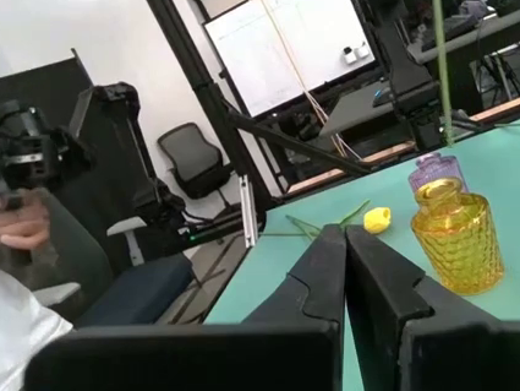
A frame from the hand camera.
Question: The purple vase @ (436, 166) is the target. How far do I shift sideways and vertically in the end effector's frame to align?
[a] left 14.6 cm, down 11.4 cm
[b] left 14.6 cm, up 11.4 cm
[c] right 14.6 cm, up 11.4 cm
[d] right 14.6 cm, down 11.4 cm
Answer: [d]

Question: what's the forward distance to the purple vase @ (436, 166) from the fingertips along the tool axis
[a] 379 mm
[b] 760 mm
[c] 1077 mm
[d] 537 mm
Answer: [a]

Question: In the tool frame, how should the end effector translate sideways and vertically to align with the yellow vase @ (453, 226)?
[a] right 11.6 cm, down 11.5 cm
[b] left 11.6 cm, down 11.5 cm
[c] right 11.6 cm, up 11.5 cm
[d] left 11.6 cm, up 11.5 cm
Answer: [a]

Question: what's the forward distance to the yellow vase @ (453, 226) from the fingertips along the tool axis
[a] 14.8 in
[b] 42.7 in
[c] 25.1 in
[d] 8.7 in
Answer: [d]

